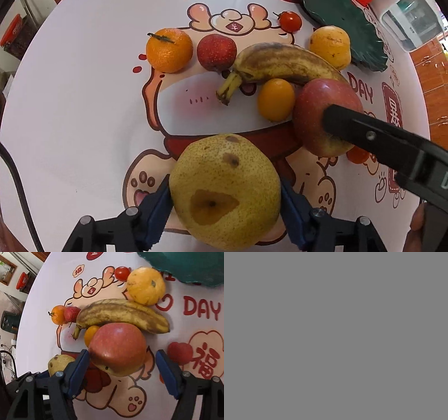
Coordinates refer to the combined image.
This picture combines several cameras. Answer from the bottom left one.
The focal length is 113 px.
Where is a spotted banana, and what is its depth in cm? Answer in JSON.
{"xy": [122, 315], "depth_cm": 14.6}
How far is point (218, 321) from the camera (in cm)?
12.9
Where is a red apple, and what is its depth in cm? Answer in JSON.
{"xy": [118, 348], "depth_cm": 11.1}
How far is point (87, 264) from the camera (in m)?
0.244
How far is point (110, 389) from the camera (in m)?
0.156
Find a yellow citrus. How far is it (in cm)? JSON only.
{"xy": [146, 286], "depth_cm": 12.8}
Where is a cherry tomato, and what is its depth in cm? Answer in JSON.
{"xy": [121, 273], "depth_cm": 17.8}
